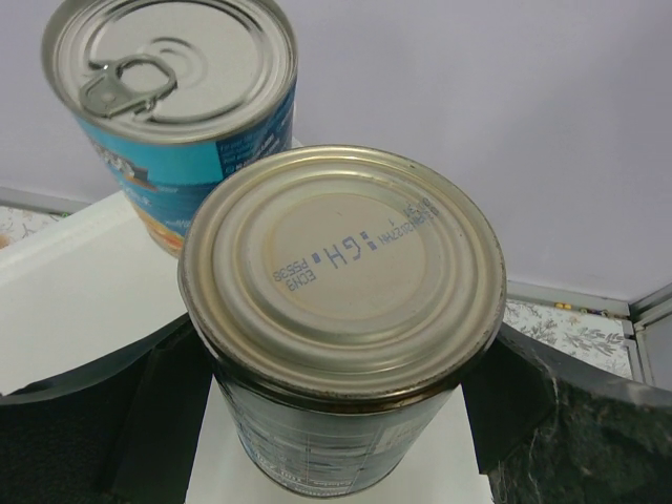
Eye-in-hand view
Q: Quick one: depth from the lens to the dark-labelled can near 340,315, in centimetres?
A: 9.4 cm
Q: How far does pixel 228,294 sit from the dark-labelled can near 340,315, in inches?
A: 1.0 in
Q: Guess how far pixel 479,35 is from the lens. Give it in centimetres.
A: 31.0 cm
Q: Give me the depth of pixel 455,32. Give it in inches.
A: 12.2 in
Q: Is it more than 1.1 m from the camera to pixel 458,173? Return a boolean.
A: false
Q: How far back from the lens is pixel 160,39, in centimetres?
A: 14.8 cm
